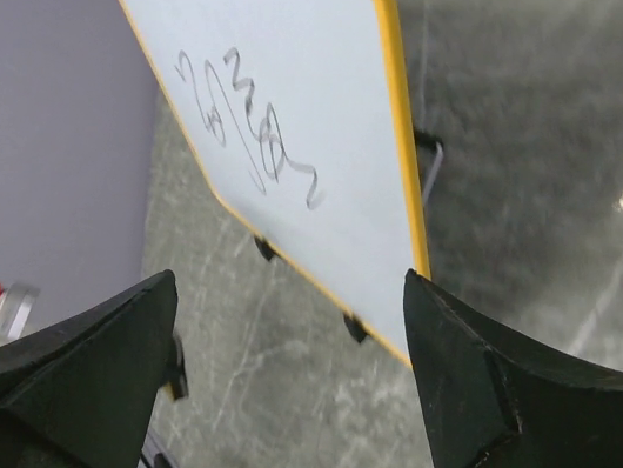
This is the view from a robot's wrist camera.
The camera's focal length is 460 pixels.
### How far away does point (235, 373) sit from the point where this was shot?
57.8 centimetres

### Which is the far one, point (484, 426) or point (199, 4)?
point (199, 4)

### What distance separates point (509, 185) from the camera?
31.1 centimetres

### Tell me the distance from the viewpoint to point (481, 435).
8.2 centimetres

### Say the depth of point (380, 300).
31.2 centimetres

